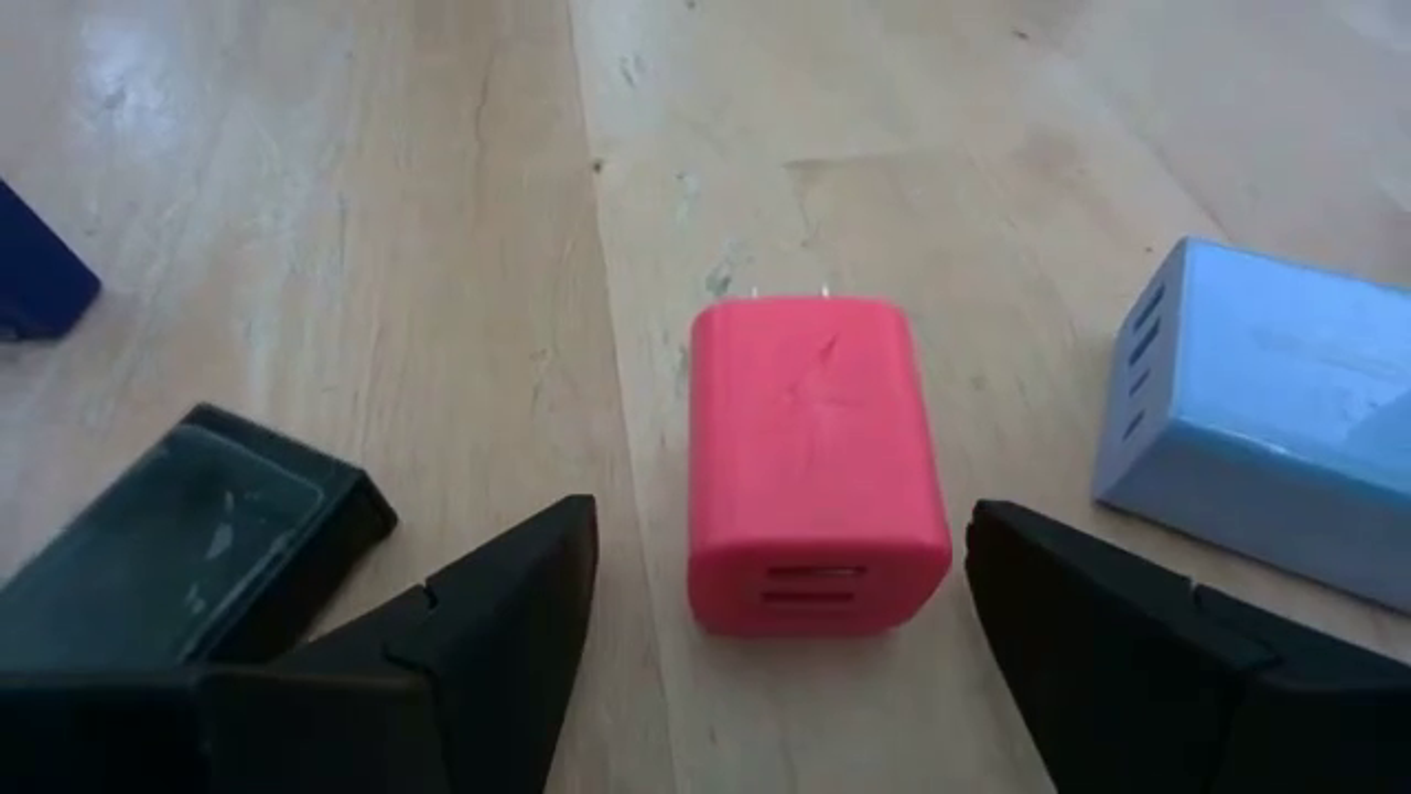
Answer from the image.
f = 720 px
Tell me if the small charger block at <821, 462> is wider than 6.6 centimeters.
No.
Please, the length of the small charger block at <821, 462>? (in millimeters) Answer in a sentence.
The longest visible dimension of the small charger block at <821, 462> is 48 millimeters.
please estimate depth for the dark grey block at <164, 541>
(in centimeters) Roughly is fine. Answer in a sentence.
From the viewpoint of this photo, the dark grey block at <164, 541> is 10 centimeters away.
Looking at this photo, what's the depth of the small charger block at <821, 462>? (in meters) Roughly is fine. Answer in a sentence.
The depth of the small charger block at <821, 462> is 0.09 meters.
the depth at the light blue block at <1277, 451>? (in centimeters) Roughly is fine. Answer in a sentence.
Measured from the camera, the light blue block at <1277, 451> is 9 centimeters away.
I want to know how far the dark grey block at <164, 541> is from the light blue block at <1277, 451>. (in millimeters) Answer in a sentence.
The distance from the dark grey block at <164, 541> to the light blue block at <1277, 451> is 152 millimeters.
